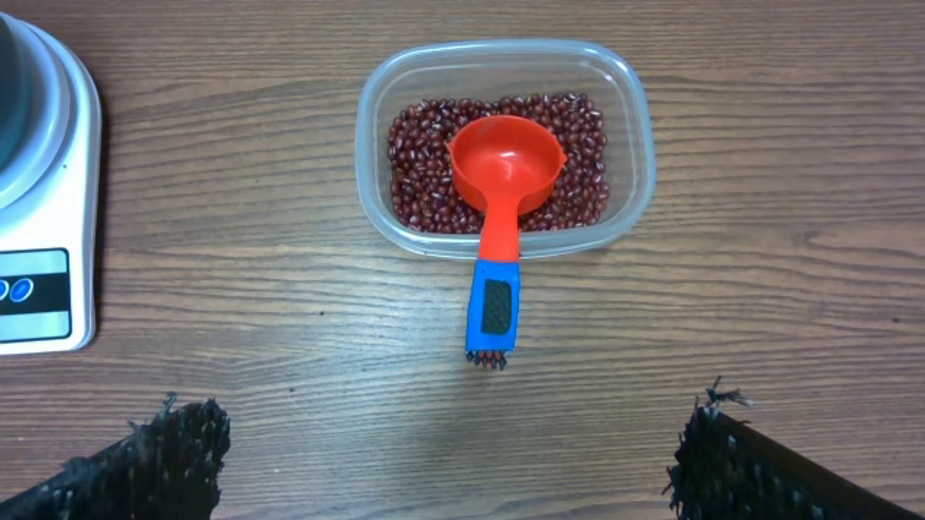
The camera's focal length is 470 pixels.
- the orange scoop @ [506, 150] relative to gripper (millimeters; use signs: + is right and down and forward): (+28, -10, +224)
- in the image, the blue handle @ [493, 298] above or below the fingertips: above
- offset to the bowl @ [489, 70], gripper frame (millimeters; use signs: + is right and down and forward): (+16, -58, +218)
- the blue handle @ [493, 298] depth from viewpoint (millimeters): 218
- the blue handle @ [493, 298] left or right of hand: right
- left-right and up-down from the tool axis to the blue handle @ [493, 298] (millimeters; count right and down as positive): (+15, +36)
